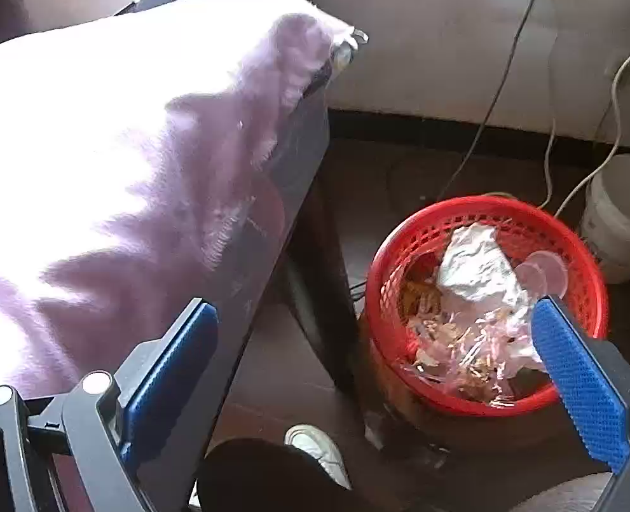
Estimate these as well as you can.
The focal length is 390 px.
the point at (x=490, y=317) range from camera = 306 mm.
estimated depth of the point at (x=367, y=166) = 1173 mm.
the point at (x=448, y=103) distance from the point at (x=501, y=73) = 187 mm.
